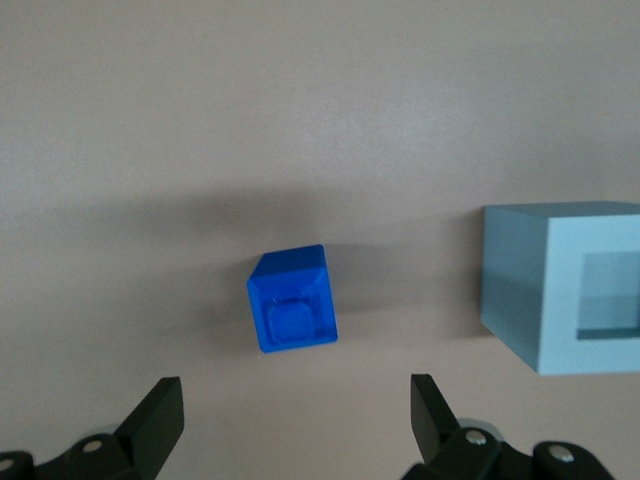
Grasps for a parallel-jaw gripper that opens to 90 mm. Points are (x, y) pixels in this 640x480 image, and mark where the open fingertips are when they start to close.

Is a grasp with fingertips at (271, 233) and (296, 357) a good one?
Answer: Yes

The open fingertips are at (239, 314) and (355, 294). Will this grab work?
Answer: Yes

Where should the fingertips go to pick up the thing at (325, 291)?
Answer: [[242, 304], [348, 286]]

